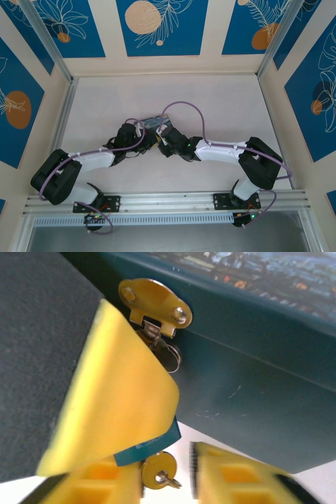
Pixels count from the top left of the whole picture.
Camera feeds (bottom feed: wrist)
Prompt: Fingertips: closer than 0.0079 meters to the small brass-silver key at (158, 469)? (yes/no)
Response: No

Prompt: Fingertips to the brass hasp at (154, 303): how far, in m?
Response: About 0.064 meters straight-line.

